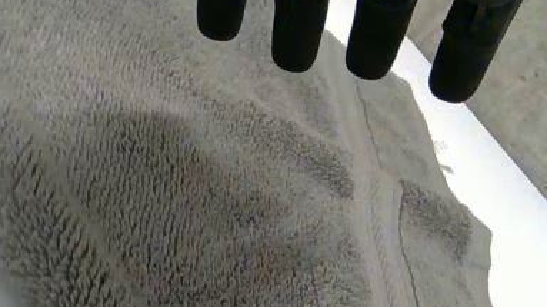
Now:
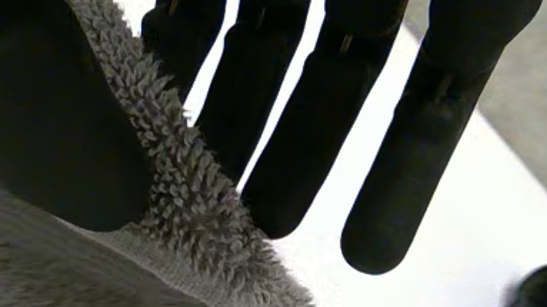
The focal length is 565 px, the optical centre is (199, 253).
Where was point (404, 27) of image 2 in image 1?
[518, 167]
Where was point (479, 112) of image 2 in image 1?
out of view
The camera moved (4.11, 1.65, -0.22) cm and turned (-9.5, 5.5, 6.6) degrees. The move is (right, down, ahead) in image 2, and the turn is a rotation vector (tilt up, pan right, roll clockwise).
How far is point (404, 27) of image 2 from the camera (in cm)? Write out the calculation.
Match in image 1: (518, 167)
Lens distortion: small
Without the rotation = (518, 167) rotated by (9.5, -5.5, -6.6) degrees = (445, 41)
Shift in x = 445 − 404 = 41 px
Pixels from centre = 445 − 199 = 246 px
Depth = (focal length × move right − pixels from centre × move ahead) ÷ shift = (565 × 4.11 − 246 × (-0.22)) ÷ 41 = (2322.15 − (-54.12)) ÷ 41 = 2376.27 ÷ 41 = 58.0 cm
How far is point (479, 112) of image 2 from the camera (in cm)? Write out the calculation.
Match in image 1: out of view, so can't triangulate
Estimated depth ≈ 57.6 cm
